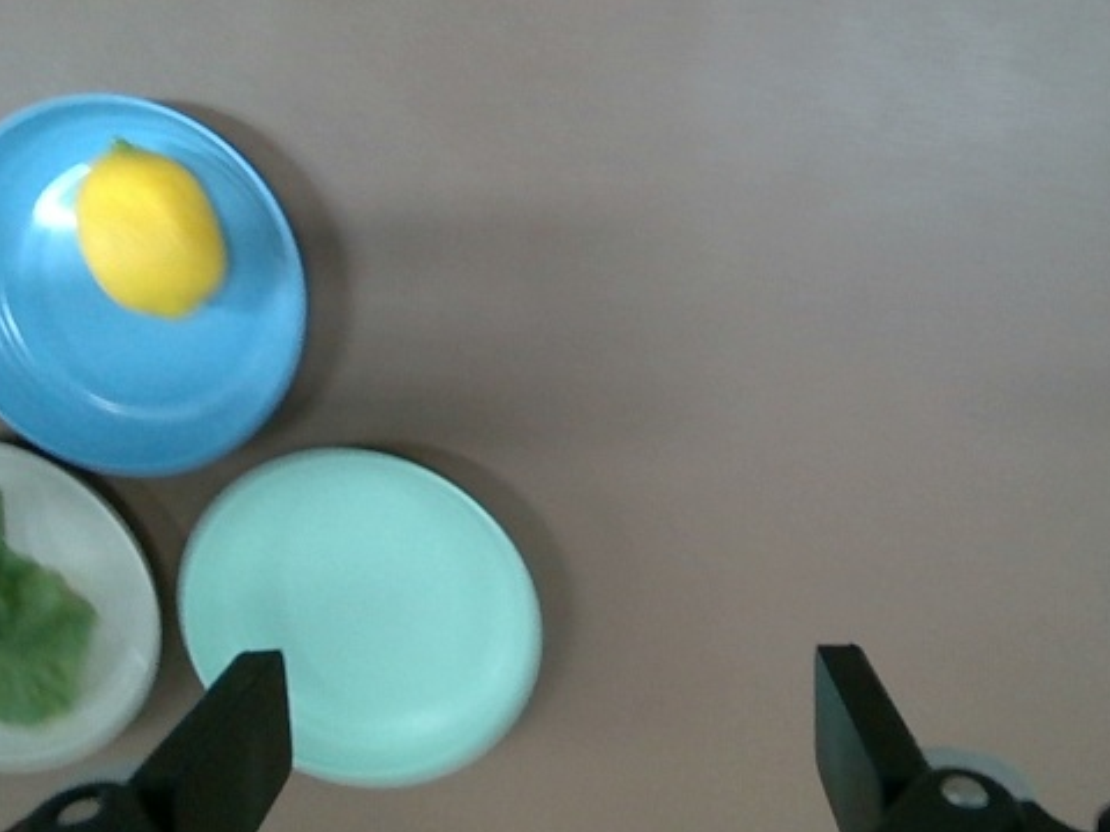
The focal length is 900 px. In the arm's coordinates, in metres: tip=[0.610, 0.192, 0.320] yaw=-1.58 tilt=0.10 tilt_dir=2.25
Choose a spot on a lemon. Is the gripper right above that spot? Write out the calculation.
Lemon: pixel (151, 230)
Going straight down, the gripper lands at: (632, 340)
Error right in the image: about -0.226 m
Error up in the image: about 0.063 m
Image right, in the arm's axes = (cos(yaw), sin(yaw)) = (cos(-1.58), sin(-1.58)) = (-0.009, -1.000)
Image up, in the arm's axes = (-sin(yaw), cos(yaw)) = (1.000, -0.009)
Move = error right * image right + error up * image up = -0.226 * (-0.009, -1.000) + 0.063 * (1.000, -0.009) = (0.065, 0.225) m
Target = tip + move = (0.610, 0.192) + (0.065, 0.225) = (0.675, 0.417) m
Distance to move = sqrt(0.065^2 + 0.225^2) = 0.234 m
Lined up (within 0.02 m)? 0.234 >= 0.02, so no
